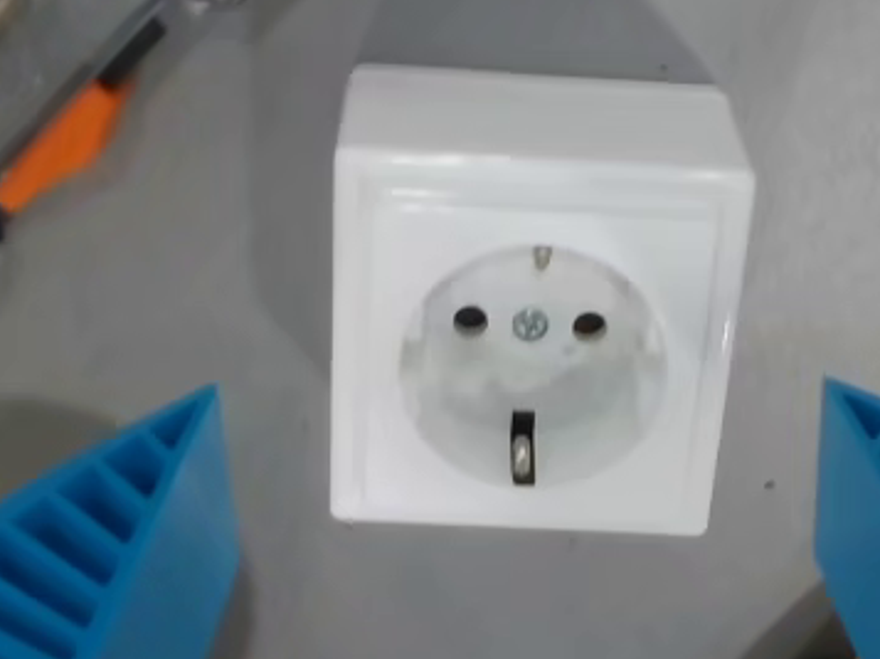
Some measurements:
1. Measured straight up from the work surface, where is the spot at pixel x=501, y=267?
about 0.036 metres
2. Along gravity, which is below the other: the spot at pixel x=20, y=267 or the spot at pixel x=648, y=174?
the spot at pixel x=20, y=267
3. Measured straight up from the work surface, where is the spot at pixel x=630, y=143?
about 0.034 metres
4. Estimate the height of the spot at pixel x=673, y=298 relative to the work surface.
about 0.049 metres
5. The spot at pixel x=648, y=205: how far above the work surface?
about 0.048 metres
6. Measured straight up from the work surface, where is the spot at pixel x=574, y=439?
about 0.042 metres
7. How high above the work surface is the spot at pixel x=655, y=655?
about 0.000 metres
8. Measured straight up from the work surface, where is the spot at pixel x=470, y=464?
about 0.048 metres
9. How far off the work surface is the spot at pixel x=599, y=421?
about 0.042 metres
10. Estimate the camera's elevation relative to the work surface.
about 0.251 metres
